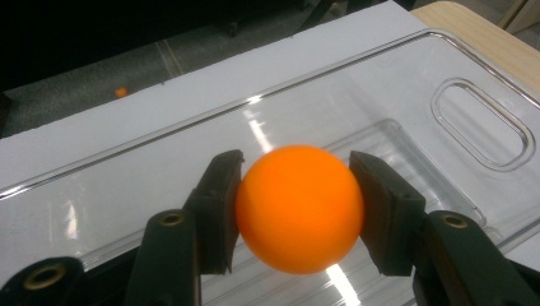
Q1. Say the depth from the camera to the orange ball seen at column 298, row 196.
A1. about 78 millimetres

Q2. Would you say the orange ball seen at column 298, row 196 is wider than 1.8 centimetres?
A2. yes

